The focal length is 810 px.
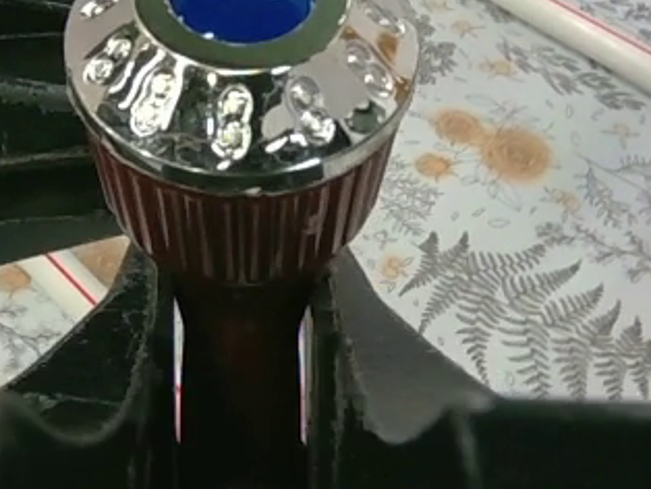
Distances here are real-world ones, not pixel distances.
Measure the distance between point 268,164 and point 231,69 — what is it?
0.011 meters

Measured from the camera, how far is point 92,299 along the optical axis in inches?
17.64

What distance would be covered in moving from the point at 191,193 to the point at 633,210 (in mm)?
472

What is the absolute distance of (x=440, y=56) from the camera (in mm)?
572

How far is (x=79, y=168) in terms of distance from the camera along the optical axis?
5.38 inches

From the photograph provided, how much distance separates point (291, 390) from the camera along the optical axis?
0.122 m

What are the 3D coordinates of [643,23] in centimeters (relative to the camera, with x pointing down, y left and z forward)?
(-16.3, -23.4, 60.3)

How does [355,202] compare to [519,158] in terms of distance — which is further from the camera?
[519,158]

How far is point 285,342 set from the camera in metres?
0.115

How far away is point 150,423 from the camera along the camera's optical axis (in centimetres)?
7.1

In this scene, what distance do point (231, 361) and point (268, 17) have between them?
0.049 meters

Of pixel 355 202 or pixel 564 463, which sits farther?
pixel 355 202

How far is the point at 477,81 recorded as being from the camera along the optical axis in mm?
561

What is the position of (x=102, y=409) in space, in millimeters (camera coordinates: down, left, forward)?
(15, 20, 73)

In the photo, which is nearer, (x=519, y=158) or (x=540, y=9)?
(x=519, y=158)

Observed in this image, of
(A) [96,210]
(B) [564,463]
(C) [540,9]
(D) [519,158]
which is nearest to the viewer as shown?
(B) [564,463]

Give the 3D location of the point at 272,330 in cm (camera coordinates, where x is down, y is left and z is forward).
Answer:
(1.1, 0.7, 11.2)

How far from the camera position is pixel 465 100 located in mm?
551

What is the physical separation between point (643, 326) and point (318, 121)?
0.426 meters

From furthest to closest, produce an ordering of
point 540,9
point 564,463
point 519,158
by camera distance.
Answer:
1. point 540,9
2. point 519,158
3. point 564,463

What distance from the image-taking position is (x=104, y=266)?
1.521 feet

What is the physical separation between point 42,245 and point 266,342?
5.4cm
